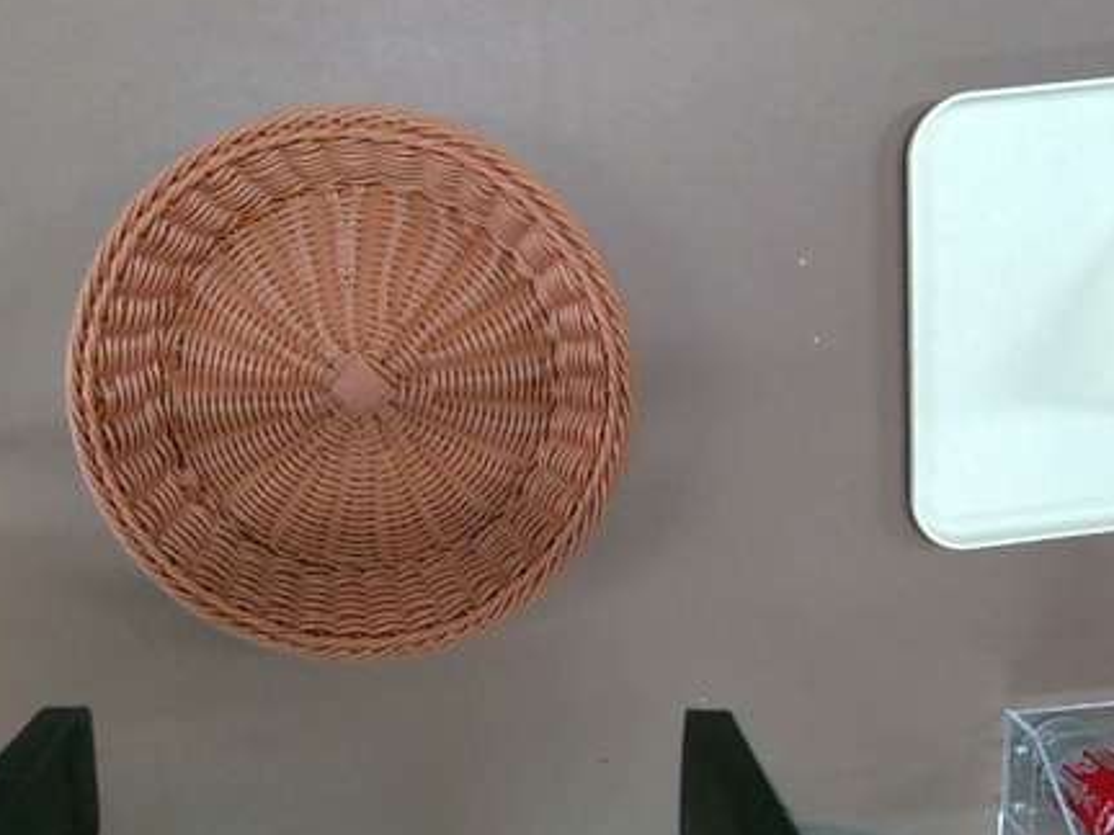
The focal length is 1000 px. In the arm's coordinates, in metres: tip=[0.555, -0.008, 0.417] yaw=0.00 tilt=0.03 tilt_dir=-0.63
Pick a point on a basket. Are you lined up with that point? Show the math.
Basket: at (346, 377)
Where the gripper would land: (427, 366)
Offset right in the image ~ -0.045 m
Offset up in the image ~ -0.005 m
Image right, in the arm's axes = (cos(yaw), sin(yaw)) = (cos(0.00), sin(0.00)) = (1.000, 0.000)
Image up, in the arm's axes = (-sin(yaw), cos(yaw)) = (0.000, 1.000)
Move = offset right * image right + offset up * image up = -0.045 * (1.000, 0.000) + (-0.005) * (0.000, 1.000) = (-0.045, -0.005) m
Target = tip + move = (0.555, -0.008) + (-0.045, -0.005) = (0.510, -0.013) m
Length of the move = sqrt((-0.045)**2 + (-0.005)**2) = 0.045 m
Lined up (within 0.02 m)? 0.045 >= 0.02, so no
